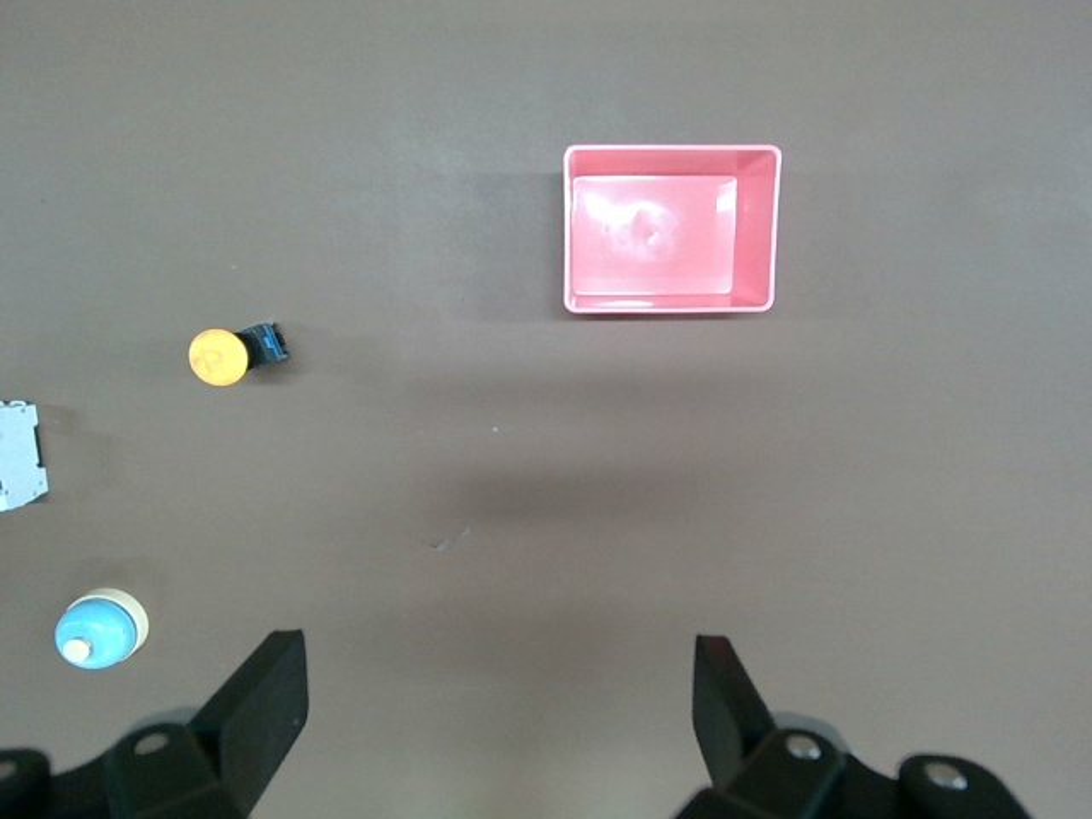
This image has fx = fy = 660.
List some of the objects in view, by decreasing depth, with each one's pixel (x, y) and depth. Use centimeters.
1. light blue plastic part: [111, 635]; 51.9 cm
2. pink plastic bin: [649, 227]; 50.9 cm
3. light blue plastic part: [23, 476]; 50.6 cm
4. dark blue block: [263, 342]; 49.1 cm
5. yellow round cap: [217, 357]; 44.3 cm

